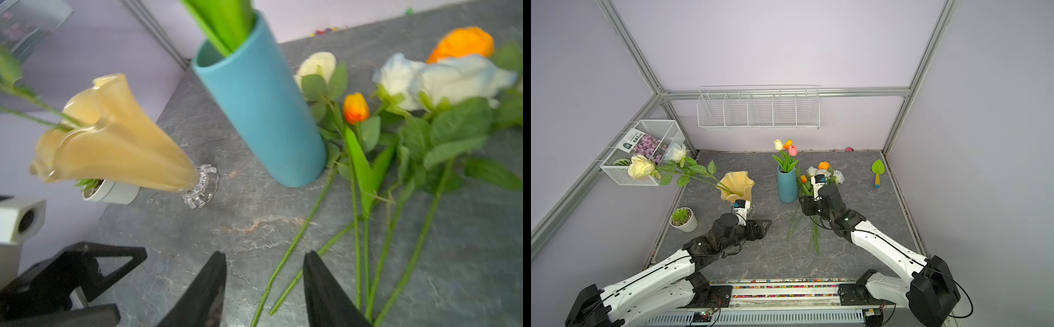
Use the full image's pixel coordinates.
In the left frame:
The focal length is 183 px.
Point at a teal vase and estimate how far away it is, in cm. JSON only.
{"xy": [263, 119], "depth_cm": 17.3}
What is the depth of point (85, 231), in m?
0.56
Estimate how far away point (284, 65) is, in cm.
16.0
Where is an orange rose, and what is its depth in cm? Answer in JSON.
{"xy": [461, 42], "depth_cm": 23.5}
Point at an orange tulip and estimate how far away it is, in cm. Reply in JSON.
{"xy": [356, 109], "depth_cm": 26.5}
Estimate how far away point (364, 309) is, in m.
0.20
